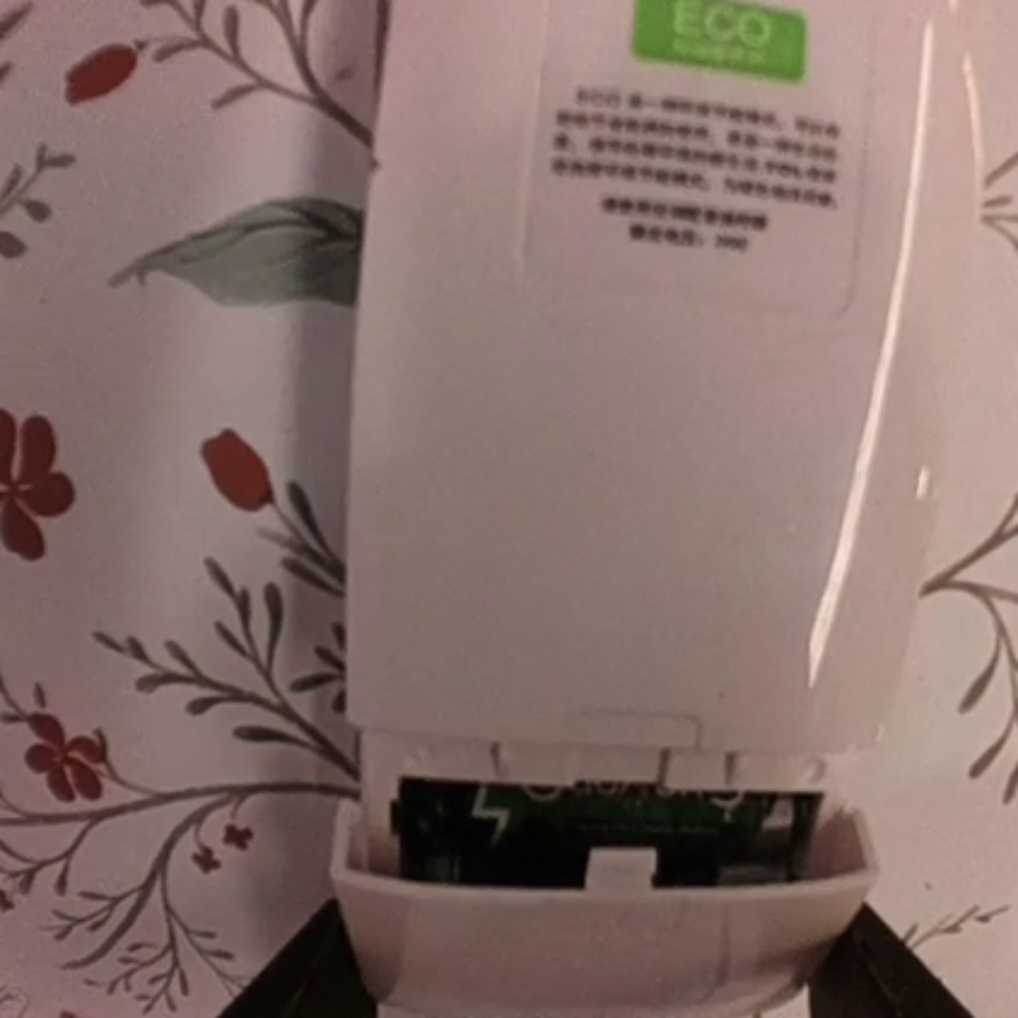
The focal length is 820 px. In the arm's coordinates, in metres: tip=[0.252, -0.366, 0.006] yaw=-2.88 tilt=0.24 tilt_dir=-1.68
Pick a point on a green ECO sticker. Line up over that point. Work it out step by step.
Green ECO sticker: at (708, 32)
Where the gripper would land: (594, 946)
Error right in the picture: about 0.007 m
Error up in the picture: about 0.097 m
Picture right, in the arm's axes = (cos(yaw), sin(yaw)) = (cos(-2.88), sin(-2.88)) = (-0.966, -0.259)
Picture up, in the arm's axes = (-sin(yaw), cos(yaw)) = (0.259, -0.966)
Move = error right * picture right + error up * picture up = 0.007 * (-0.966, -0.259) + 0.097 * (0.259, -0.966) = (0.018, -0.096) m
New position = tip + move = (0.252, -0.366) + (0.018, -0.096) = (0.270, -0.462) m
Length of the move = sqrt(0.018^2 + (-0.096)^2) = 0.098 m
Already lined up (within 0.02 m)? 0.098 >= 0.02, so no
